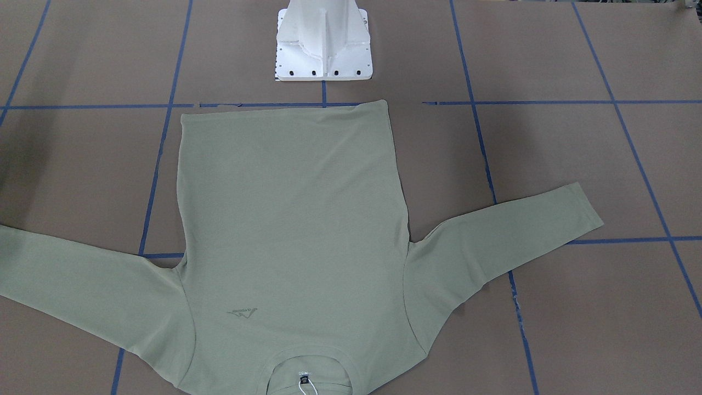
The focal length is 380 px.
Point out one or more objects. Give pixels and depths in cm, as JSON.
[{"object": "olive green long-sleeve shirt", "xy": [300, 261], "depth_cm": 81.4}]
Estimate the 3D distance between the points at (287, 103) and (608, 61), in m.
0.945
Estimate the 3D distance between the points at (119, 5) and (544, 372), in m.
1.455
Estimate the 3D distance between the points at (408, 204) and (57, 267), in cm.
76.1
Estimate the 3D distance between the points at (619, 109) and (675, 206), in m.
0.289
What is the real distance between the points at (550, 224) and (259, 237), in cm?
66.7
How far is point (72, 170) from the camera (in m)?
0.884
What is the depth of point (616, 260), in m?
0.850
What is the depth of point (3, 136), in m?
0.914
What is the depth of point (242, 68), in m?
1.032
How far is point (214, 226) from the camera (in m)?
0.843
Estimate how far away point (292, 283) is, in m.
0.796
